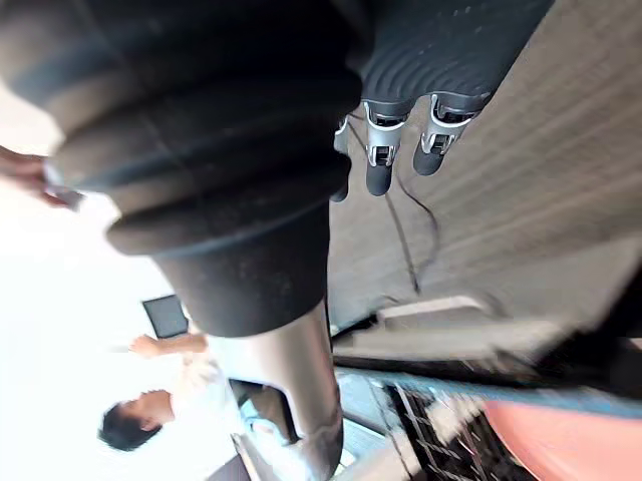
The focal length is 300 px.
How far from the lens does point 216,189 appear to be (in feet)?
0.182

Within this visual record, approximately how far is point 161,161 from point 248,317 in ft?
0.165

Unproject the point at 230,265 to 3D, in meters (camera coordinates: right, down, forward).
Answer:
(-0.022, 0.003, 0.079)

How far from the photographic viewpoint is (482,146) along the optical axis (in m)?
0.717

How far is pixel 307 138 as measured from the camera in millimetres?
59

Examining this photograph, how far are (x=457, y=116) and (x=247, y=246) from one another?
0.131 metres

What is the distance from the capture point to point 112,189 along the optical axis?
0.055 meters

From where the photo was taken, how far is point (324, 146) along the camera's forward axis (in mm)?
63

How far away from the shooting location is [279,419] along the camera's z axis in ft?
0.325

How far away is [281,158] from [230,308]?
0.047m

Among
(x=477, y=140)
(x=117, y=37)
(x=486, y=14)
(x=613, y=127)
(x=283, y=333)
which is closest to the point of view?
(x=117, y=37)

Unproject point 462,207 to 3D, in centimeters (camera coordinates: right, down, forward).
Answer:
(39.9, -12.1, 81.3)

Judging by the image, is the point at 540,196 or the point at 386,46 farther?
the point at 540,196

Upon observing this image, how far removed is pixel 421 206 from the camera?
3.050 feet

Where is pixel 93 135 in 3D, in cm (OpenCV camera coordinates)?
(-3.6, -1.9, 4.9)

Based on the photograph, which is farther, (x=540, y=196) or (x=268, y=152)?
(x=540, y=196)

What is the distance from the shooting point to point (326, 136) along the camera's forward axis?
63 millimetres

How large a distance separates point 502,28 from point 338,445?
13.6 centimetres

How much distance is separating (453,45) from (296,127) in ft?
0.151

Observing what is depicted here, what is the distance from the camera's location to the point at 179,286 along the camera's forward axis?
0.284 feet

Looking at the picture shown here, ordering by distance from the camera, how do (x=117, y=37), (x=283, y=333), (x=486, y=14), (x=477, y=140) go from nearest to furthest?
(x=117, y=37) → (x=486, y=14) → (x=283, y=333) → (x=477, y=140)

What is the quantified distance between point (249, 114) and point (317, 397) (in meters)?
0.090
